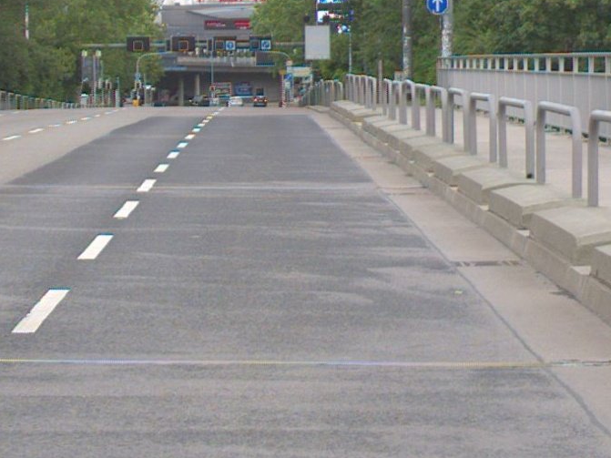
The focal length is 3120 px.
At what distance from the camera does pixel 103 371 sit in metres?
14.8

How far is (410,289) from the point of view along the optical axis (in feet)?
66.3

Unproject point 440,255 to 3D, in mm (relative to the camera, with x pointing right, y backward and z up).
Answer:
(1019, -23630, -198)

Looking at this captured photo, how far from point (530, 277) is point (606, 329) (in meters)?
3.89

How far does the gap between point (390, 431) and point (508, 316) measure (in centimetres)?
554

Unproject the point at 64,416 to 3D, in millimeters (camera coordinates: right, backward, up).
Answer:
(-995, -12907, -768)

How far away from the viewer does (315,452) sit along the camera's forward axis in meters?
12.0

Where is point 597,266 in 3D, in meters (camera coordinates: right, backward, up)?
(1.86, -19.83, -0.24)

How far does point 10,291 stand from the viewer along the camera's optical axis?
19.8 meters

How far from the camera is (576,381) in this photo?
1455 centimetres

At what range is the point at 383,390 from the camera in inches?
554

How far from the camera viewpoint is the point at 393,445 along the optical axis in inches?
477

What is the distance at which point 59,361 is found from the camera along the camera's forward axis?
50.2 feet

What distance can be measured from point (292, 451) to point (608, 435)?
143 centimetres

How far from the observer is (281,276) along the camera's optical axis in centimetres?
2100
